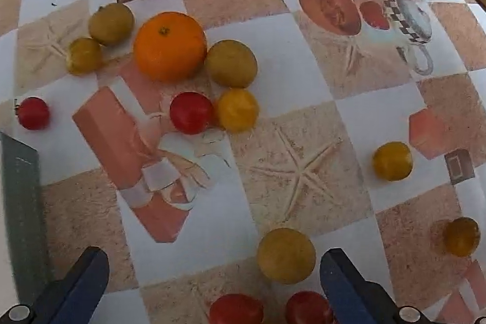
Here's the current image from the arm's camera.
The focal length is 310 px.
Suppose a caption reads 'the yellow fruit at pixel (x=285, y=254) appears on the right side of the small red tomato at pixel (x=191, y=112)'. Is the caption in error? No.
Would light from a torch held at the small red tomato at pixel (x=191, y=112) have to travel left or right across the picture to reach the yellow fruit at pixel (x=285, y=254)? Right.
